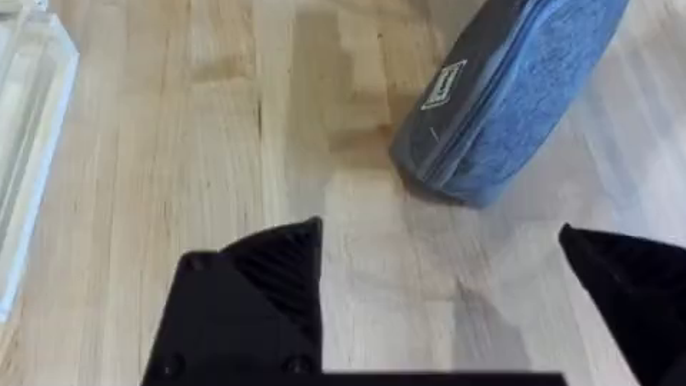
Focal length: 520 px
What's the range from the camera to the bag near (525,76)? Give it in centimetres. 27.7 centimetres
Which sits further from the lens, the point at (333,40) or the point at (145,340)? the point at (333,40)
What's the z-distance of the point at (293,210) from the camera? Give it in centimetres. 32.4 centimetres
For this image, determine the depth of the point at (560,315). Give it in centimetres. 31.7 centimetres
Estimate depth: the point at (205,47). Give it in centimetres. 36.1 centimetres
